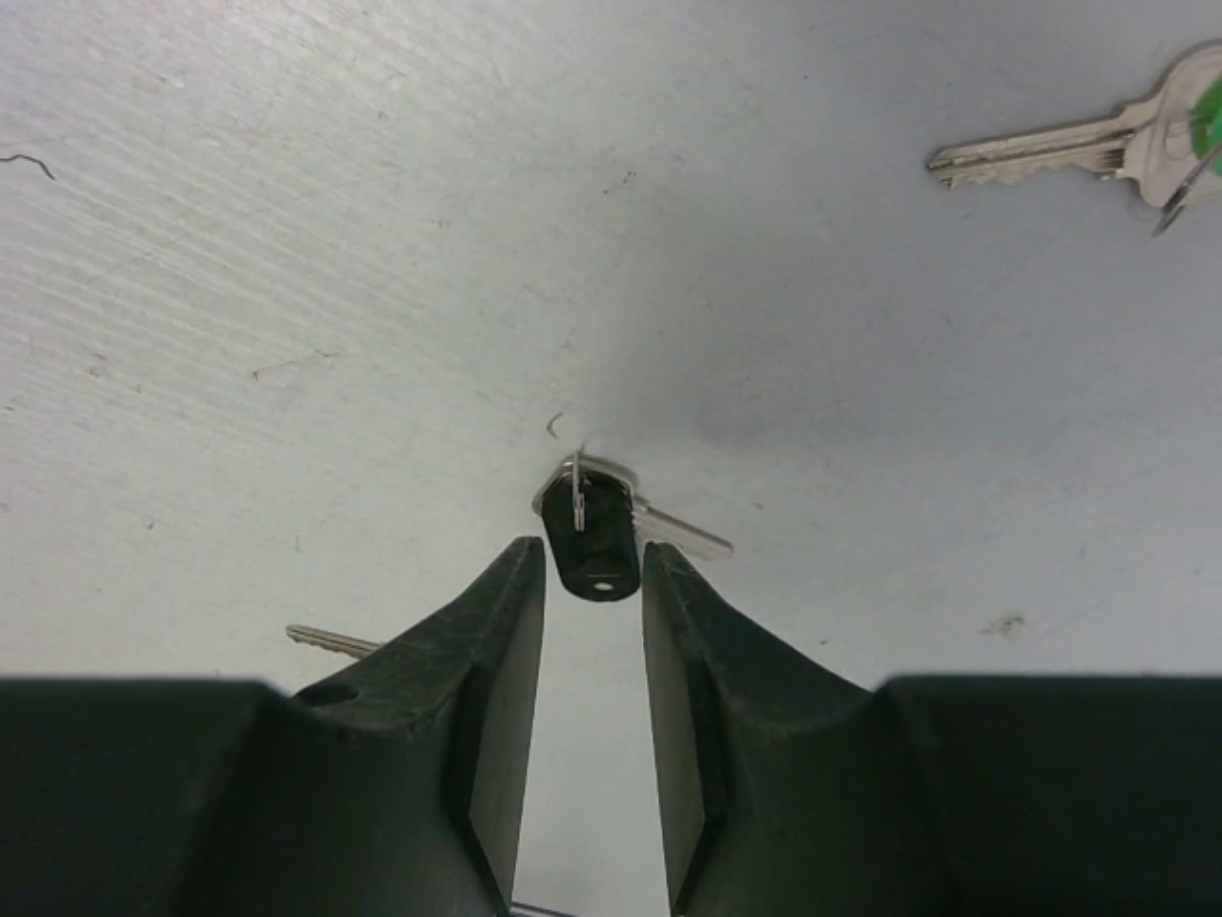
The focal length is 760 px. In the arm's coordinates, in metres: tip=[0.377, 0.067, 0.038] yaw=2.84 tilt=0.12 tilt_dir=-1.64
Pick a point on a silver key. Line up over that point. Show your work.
Silver key: at (1142, 144)
Going straight down, the gripper lands at: (597, 440)
Gap right in the image ≈ 0.089 m
Gap up in the image ≈ 0.071 m
Image right, in the arm's axes = (cos(yaw), sin(yaw)) = (cos(2.84), sin(2.84)) = (-0.955, 0.297)
Image up, in the arm's axes = (-sin(yaw), cos(yaw)) = (-0.297, -0.955)
Move = gap right × image right + gap up × image up = 0.089 × (-0.955, 0.297) + 0.071 × (-0.297, -0.955) = (-0.106, -0.041) m
Goal = tip + move = (0.377, 0.067) + (-0.106, -0.041) = (0.271, 0.026) m
Distance to move = √((-0.106)² + (-0.041)²) = 0.114 m
Lined up already (within 0.02 m)? 0.114 ≥ 0.02, so no
